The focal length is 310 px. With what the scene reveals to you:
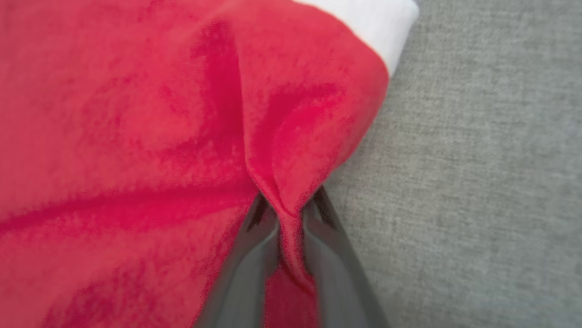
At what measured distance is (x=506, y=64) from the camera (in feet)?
0.309

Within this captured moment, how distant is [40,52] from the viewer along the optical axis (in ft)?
0.424

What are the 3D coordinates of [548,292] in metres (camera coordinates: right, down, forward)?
(0.067, 0.034, 0.081)

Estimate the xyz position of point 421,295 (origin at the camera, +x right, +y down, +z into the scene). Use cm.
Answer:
(3.6, 3.7, 8.7)

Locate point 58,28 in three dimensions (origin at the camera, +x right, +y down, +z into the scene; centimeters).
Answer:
(-10.6, -6.2, 13.1)

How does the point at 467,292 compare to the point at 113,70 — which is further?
the point at 113,70

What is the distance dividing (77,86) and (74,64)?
0.011m

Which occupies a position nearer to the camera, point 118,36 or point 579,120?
point 579,120

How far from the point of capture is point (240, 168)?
99mm

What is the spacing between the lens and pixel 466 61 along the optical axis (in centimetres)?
9.7

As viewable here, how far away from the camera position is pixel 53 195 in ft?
0.351

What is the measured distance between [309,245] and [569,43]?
9.8 centimetres

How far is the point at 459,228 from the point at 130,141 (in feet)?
0.369

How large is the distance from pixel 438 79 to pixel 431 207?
40mm

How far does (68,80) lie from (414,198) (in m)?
0.141

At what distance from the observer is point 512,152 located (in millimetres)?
89

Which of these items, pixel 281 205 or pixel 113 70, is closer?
pixel 281 205

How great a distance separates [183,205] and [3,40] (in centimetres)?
12.9

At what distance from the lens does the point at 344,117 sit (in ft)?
0.275

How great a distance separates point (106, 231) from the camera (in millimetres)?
103

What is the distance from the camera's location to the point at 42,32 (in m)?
0.133
